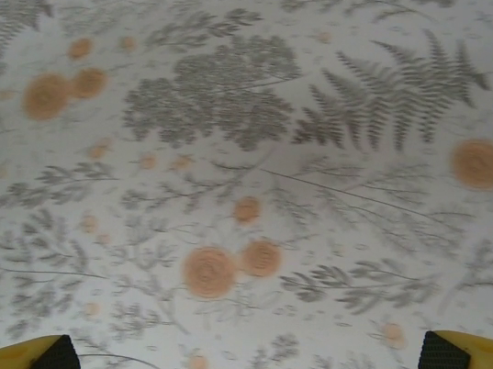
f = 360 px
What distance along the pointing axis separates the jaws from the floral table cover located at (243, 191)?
19.2 cm.
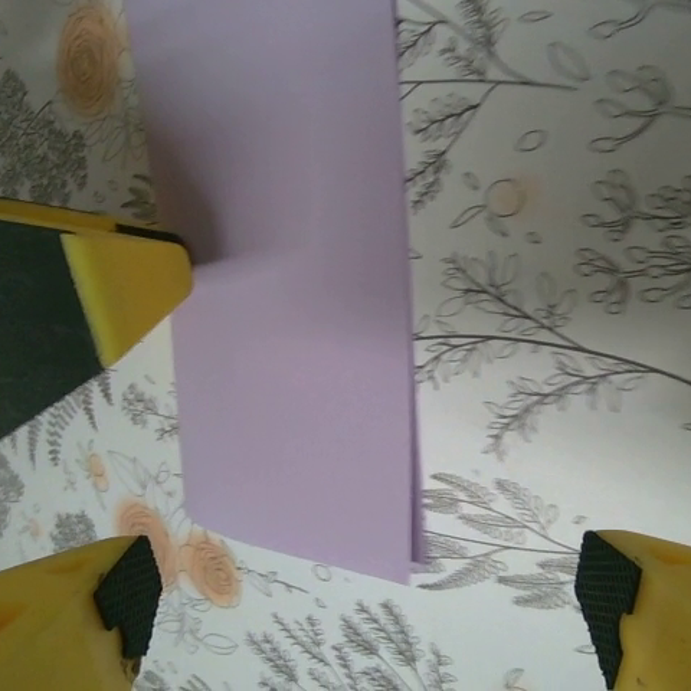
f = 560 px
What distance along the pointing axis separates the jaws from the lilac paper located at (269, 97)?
11.2 cm.
